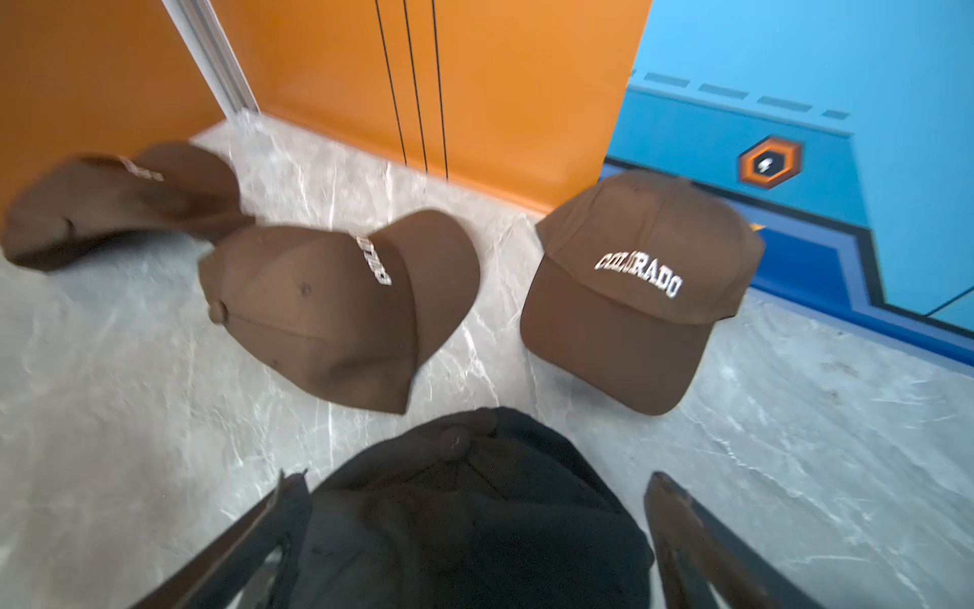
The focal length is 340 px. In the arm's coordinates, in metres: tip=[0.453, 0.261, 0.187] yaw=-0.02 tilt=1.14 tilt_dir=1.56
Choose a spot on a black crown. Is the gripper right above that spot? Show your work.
Black crown: at (475, 526)
Spot straight below the gripper: (478, 500)
Offset right in the picture: about -0.001 m
Offset up in the picture: about -0.007 m
Picture right, in the arm's axes = (cos(yaw), sin(yaw)) = (cos(-0.02), sin(-0.02)) = (1.000, -0.020)
Picture up, in the arm's axes = (-sin(yaw), cos(yaw)) = (0.020, 1.000)
Move = offset right * picture right + offset up * picture up = -0.001 * (1.000, -0.020) + (-0.007) * (0.020, 1.000) = (-0.001, -0.007) m
New position = tip + move = (0.453, 0.261) + (-0.001, -0.007) = (0.452, 0.254) m
Distance to move = sqrt((-0.001)^2 + (-0.007)^2) = 0.007 m
Lined up (within 0.02 m)? 0.007 < 0.02, so yes
